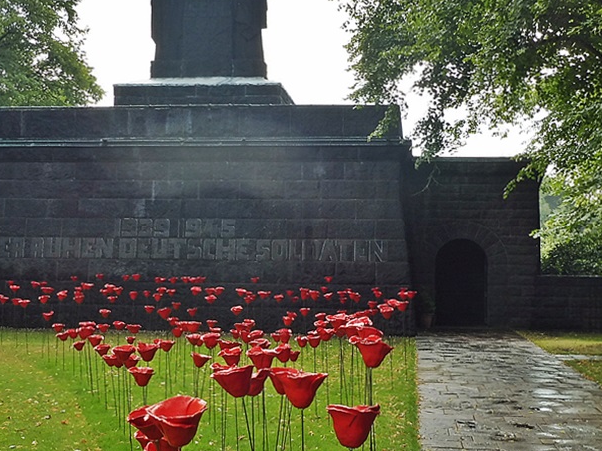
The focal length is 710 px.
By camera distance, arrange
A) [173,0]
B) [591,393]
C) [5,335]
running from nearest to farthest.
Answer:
[591,393] < [5,335] < [173,0]

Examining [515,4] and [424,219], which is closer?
[515,4]

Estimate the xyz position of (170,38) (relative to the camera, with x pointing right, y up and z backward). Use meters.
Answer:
(-3.20, 4.57, -17.30)

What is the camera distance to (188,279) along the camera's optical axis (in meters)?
11.8

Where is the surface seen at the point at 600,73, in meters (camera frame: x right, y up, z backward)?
(6.07, 3.08, -14.45)

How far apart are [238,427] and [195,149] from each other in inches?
389

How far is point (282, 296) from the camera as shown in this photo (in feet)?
46.6

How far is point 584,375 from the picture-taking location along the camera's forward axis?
9.95 m

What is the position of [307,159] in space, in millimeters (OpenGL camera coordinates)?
(149, 1420, -15161)

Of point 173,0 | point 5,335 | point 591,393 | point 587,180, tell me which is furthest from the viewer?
point 173,0

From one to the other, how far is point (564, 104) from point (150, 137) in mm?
8832

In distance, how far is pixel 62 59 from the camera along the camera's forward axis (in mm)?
26295

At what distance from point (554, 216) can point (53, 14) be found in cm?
1965

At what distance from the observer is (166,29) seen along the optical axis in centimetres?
1731

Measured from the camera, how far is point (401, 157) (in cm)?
1593

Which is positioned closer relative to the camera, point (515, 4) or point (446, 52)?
point (515, 4)

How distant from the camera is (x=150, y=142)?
50.5ft

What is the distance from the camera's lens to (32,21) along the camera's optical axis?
25.2 m

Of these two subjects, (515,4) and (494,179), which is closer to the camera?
(515,4)

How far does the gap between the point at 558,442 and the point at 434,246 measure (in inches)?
446

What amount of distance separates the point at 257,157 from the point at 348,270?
316cm

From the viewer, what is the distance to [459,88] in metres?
16.0

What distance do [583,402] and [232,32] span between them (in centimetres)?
1225
